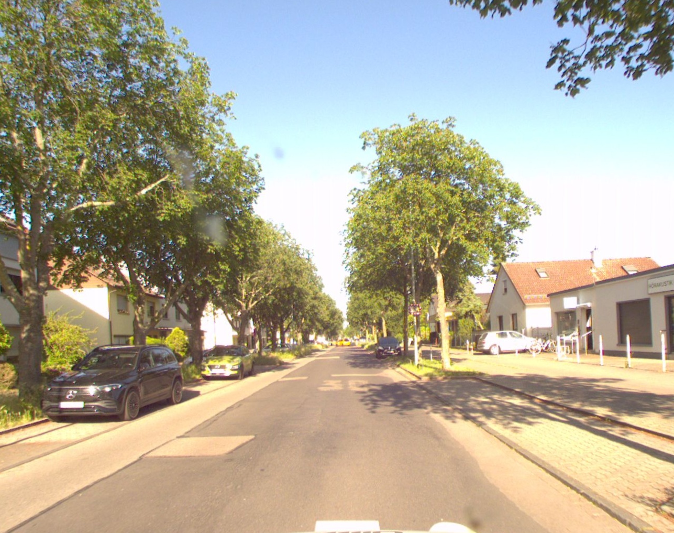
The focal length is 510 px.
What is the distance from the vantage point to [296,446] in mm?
7049

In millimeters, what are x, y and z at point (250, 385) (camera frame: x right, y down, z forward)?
(-3163, 4334, 18387)

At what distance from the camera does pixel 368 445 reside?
693 cm

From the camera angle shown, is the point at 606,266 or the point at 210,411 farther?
the point at 606,266

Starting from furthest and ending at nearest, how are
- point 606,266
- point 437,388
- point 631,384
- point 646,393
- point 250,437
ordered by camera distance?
point 606,266, point 437,388, point 631,384, point 646,393, point 250,437

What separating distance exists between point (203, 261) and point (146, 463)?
1367cm

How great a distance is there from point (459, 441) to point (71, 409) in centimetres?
812

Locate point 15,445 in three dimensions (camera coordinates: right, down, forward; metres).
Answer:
(-5.56, 3.06, 8.68)

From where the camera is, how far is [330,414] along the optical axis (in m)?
9.88

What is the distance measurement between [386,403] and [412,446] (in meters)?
4.78

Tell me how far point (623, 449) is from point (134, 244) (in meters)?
20.7

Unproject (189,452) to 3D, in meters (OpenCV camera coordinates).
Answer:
(-2.08, 2.61, 7.03)

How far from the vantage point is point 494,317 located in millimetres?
41366

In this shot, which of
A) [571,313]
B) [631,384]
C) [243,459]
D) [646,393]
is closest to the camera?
[243,459]

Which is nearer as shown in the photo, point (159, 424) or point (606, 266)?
point (159, 424)

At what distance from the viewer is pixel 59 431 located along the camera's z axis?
9.95m

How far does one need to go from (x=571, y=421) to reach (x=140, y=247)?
856 inches

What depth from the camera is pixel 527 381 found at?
14.3m

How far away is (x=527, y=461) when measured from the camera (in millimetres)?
5896

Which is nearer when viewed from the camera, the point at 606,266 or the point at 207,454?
the point at 207,454

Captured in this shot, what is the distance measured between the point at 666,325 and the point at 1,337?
25.3 meters

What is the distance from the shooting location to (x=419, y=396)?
1304 cm

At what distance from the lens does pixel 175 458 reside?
665cm
